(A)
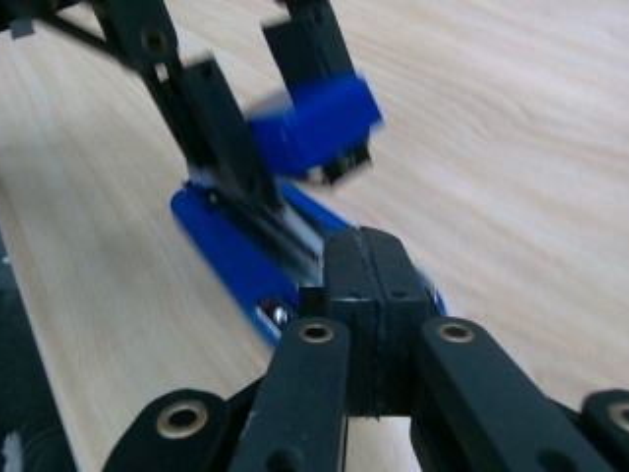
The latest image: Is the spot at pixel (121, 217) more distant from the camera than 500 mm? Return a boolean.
false

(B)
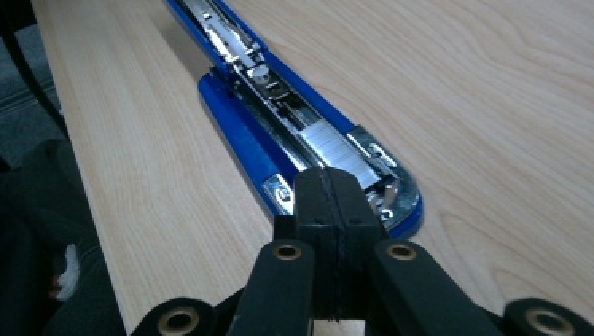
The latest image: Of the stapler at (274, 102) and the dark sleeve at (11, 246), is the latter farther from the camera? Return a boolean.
true

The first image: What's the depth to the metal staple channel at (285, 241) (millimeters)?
153 mm

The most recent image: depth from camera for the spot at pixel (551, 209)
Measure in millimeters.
144 mm

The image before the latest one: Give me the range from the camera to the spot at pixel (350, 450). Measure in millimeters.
130 mm

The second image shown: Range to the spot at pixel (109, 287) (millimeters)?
196 mm

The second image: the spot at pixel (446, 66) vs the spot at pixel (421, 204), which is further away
the spot at pixel (446, 66)

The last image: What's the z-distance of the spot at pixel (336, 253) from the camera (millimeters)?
77 mm

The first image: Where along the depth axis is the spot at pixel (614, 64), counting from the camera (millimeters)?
244 mm

